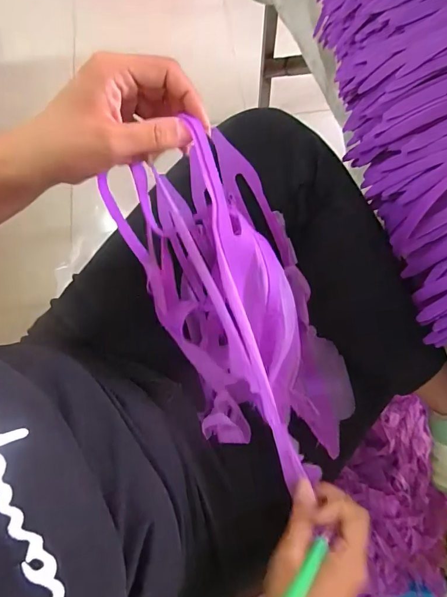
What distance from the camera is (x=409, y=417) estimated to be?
0.79 metres

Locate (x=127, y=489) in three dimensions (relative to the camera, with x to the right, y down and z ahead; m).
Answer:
(-0.073, 0.145, 0.294)

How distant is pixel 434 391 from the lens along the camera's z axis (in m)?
0.45

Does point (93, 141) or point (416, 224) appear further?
point (416, 224)

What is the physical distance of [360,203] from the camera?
445mm

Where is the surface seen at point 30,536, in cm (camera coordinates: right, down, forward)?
(-9.5, 11.6, 19.0)

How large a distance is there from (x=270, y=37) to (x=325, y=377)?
4.082 feet

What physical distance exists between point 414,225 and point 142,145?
0.26m

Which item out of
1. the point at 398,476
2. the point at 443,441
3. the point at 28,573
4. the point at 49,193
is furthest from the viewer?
the point at 49,193

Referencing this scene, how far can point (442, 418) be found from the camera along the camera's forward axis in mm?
457

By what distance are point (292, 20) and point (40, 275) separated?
3.202 ft

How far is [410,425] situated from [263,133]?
0.65m

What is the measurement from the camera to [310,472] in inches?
13.70

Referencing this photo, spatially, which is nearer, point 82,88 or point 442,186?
point 82,88

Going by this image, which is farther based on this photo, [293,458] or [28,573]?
[293,458]

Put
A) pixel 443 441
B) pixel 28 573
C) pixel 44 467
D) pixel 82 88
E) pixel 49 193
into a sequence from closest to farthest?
pixel 28 573 → pixel 44 467 → pixel 82 88 → pixel 443 441 → pixel 49 193

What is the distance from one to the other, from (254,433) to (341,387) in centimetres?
13.0

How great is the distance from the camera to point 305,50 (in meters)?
1.03

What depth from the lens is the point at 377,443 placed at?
2.412ft

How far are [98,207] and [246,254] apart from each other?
2.397ft

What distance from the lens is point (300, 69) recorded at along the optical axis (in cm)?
126.2

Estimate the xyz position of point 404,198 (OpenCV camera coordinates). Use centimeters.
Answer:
(17.3, -9.5, 36.9)

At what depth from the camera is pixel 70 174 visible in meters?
0.28
